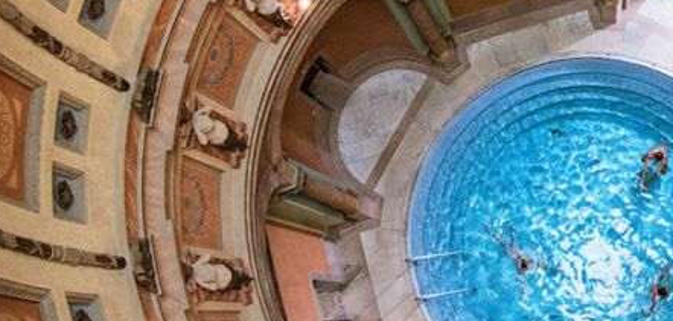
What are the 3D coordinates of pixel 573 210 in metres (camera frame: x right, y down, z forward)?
(5.07, 1.08, 24.43)

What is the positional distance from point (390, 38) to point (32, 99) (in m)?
9.71

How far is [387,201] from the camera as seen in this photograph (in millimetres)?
25085

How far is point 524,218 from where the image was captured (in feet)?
81.1

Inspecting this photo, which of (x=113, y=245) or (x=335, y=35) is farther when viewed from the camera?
(x=335, y=35)

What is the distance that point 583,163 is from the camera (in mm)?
24548

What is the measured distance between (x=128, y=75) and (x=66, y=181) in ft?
6.09

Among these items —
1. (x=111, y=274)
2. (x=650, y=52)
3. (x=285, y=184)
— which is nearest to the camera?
(x=111, y=274)

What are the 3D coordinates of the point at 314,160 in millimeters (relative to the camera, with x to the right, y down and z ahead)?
(-448, -1, 23363)

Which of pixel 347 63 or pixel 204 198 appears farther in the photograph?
pixel 347 63

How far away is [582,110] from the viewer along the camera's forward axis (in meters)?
24.9

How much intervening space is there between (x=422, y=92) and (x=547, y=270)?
4.74m

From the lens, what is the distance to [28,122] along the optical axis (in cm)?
1607

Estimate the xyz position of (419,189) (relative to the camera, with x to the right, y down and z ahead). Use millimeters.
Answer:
(1817, 633, 25055)

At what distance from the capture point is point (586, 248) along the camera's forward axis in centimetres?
2420

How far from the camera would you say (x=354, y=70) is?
80.4 ft

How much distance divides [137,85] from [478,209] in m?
10.0

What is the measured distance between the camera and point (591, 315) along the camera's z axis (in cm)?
2400

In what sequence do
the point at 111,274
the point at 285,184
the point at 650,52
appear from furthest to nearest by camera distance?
the point at 650,52 > the point at 285,184 > the point at 111,274

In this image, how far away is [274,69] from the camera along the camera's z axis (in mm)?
19482

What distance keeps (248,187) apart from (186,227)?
53.1 inches

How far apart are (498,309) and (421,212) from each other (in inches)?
105

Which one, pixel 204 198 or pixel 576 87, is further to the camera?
pixel 576 87
